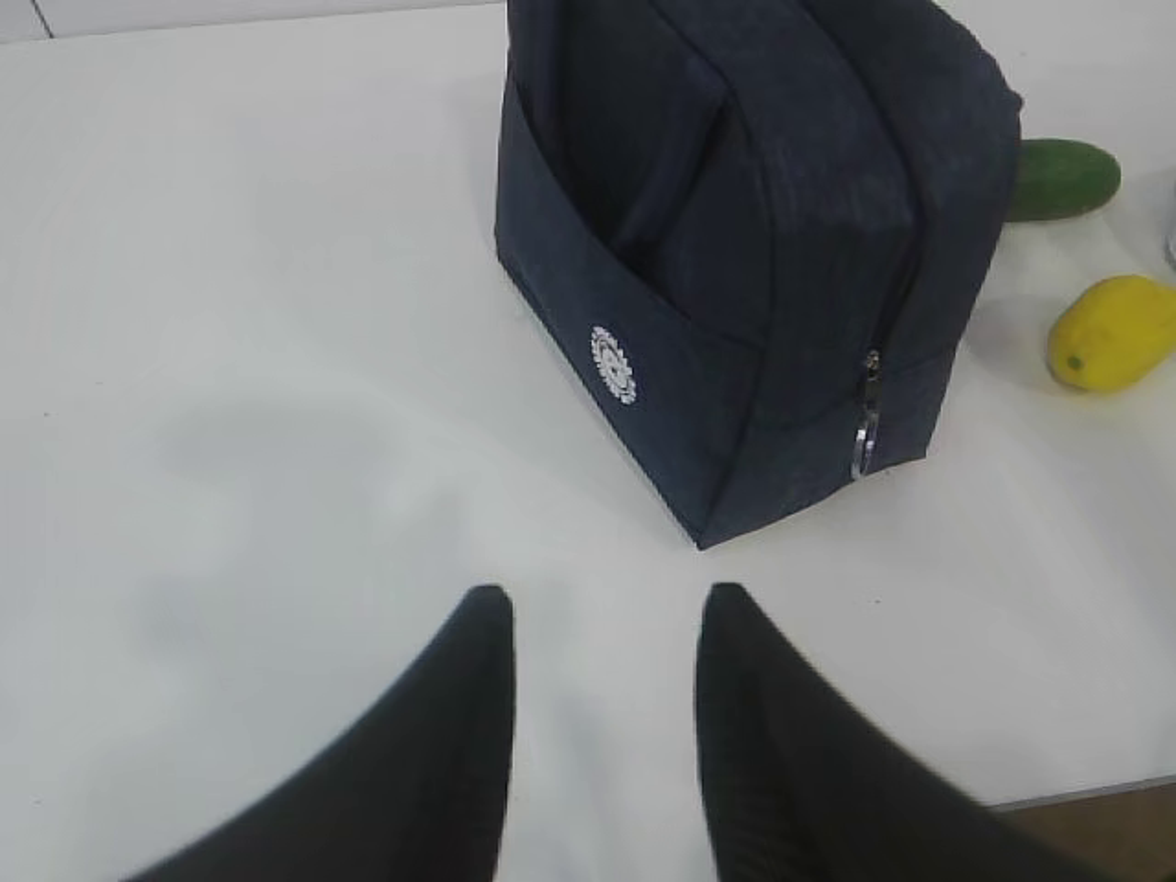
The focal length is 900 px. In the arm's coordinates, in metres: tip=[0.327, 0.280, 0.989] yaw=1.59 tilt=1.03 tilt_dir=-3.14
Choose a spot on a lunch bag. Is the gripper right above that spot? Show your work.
Lunch bag: pixel (772, 204)
Spot straight below the gripper: below the picture
Error right in the picture ≈ 0.053 m
Error up in the picture ≈ 0.165 m
Picture right, in the arm's axes = (cos(yaw), sin(yaw)) = (cos(1.59), sin(1.59)) = (-0.019, 1.000)
Picture up, in the arm's axes = (-sin(yaw), cos(yaw)) = (-1.000, -0.019)
Move = error right × picture right + error up × picture up = 0.053 × (-0.019, 1.000) + 0.165 × (-1.000, -0.019) = (-0.166, 0.050) m
Goal = tip + move = (0.327, 0.280) + (-0.166, 0.050) = (0.161, 0.330) m
Distance to move = √((-0.166)² + 0.050²) = 0.173 m
Lined up (within 0.02 m)? 0.173 ≥ 0.02, so no
